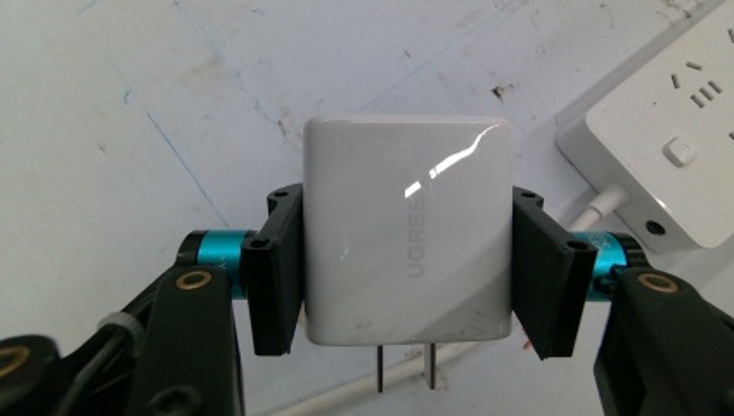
**Question:** How far off is the white UGREEN wall charger at pixel <407, 243> from whoever took this picture? (Unit: mm)
**Answer:** I'd say 86 millimeters.

**Question:** Work out how far pixel <0, 212> is from the camera's viewpoint. (Unit: mm)
**Answer:** 207 millimeters or so.

**Question:** Tell which is farther away: pixel <355, 392> or pixel <333, 99>.
**Answer:** Farther: pixel <333, 99>

**Question:** Order pixel <688, 40> and pixel <116, 35> by distance to the camera: which is closest?
**Answer:** That would be pixel <688, 40>.

